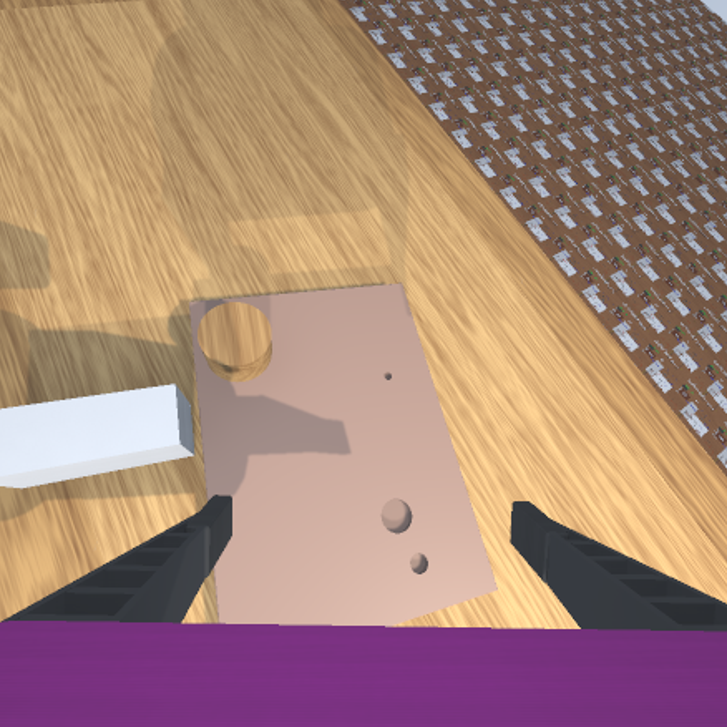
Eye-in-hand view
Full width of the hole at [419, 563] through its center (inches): 0.3 in
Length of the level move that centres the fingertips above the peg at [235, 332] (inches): 3.8 in
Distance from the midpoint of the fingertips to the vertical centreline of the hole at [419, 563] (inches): 1.7 in
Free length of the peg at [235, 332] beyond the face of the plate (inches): 0.9 in
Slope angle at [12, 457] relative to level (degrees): 0 degrees
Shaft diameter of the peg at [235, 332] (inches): 1.3 in
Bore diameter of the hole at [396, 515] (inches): 0.6 in
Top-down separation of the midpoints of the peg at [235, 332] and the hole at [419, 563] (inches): 5.4 in
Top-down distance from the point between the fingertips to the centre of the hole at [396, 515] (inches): 1.1 in
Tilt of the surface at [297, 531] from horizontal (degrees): 0 degrees
